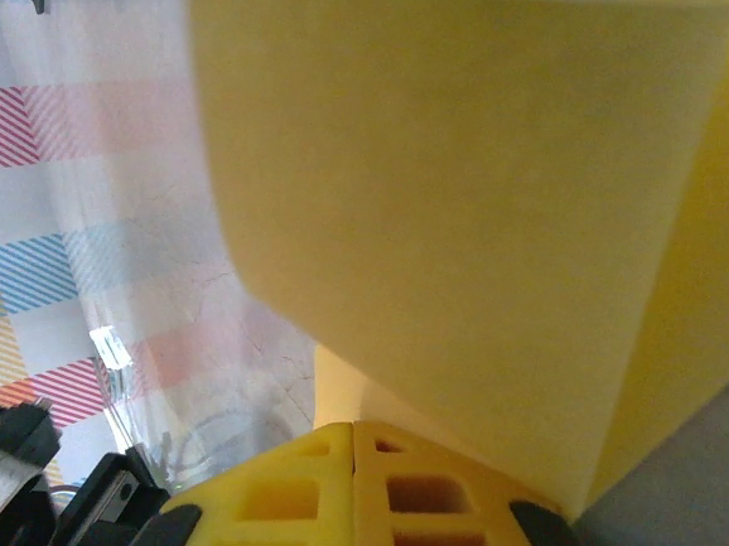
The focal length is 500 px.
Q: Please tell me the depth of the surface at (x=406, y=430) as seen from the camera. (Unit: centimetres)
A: 8.8 centimetres
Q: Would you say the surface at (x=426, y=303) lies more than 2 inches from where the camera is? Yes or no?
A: yes
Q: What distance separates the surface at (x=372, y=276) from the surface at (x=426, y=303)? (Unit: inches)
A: 0.5 inches
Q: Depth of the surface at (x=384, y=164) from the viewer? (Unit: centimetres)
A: 7.3 centimetres
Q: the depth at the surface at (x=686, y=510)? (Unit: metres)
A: 0.051 metres
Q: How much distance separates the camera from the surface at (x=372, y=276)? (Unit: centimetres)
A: 8.2 centimetres
